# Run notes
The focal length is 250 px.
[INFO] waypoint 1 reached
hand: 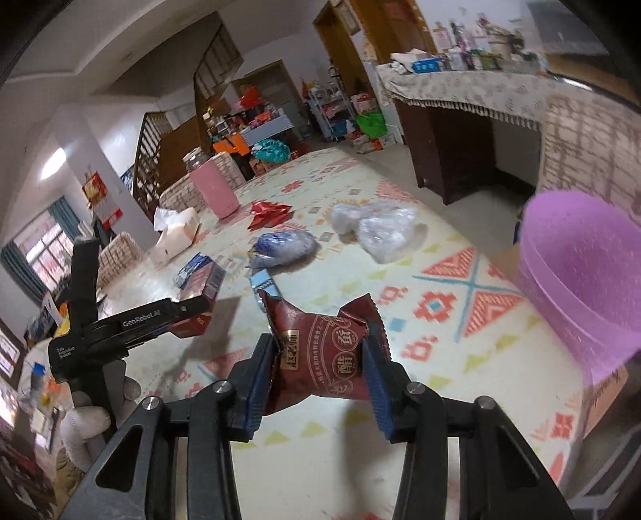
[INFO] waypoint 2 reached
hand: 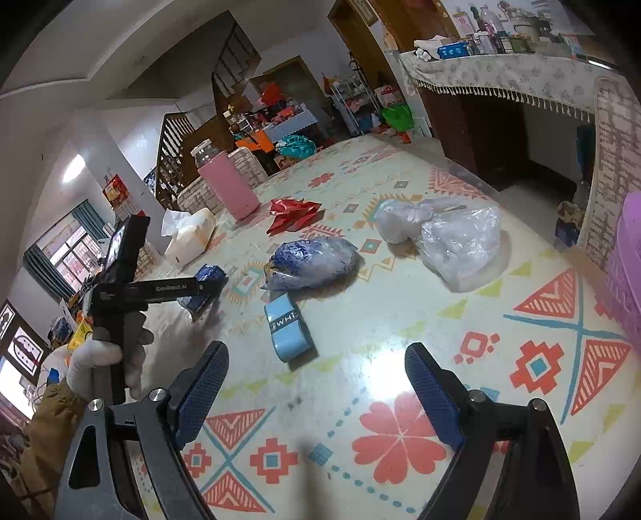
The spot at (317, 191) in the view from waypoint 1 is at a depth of forty-five centimetres.
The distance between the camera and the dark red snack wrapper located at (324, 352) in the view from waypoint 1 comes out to eleven centimetres.
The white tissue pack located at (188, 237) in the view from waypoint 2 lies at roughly forty-six centimetres from the camera.
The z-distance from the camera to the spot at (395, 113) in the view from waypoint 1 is two hundred twenty-seven centimetres.
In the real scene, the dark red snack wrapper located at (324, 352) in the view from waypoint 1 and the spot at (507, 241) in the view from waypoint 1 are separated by one hundred forty-two centimetres, point to point.
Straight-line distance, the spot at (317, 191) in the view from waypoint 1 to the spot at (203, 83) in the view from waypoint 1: five hundred six centimetres.
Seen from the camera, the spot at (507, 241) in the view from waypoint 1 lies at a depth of one hundred four centimetres.
